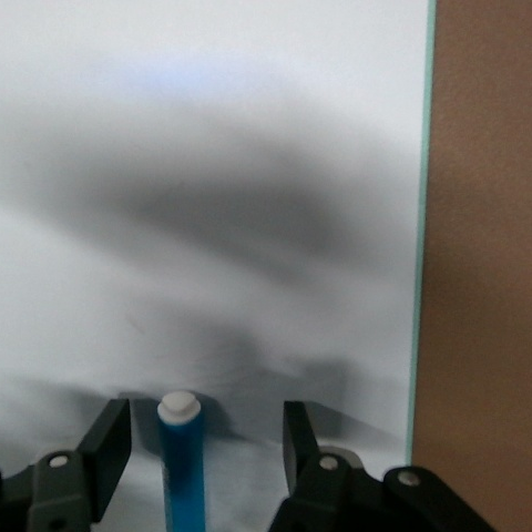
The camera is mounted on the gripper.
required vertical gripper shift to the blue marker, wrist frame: 0.8 cm down
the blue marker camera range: 15.3 cm
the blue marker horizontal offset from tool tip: 1.0 cm left
